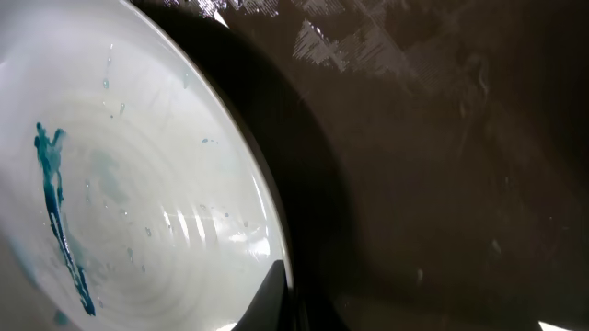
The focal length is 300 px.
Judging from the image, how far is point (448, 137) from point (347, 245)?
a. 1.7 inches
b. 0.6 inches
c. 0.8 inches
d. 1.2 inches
a
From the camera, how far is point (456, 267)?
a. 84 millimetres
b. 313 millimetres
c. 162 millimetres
a
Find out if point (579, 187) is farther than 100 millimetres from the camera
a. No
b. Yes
a
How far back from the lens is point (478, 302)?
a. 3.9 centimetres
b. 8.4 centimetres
b
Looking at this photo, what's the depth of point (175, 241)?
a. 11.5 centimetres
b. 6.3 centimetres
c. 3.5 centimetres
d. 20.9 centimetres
a
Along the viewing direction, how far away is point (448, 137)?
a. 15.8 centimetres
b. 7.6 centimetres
b
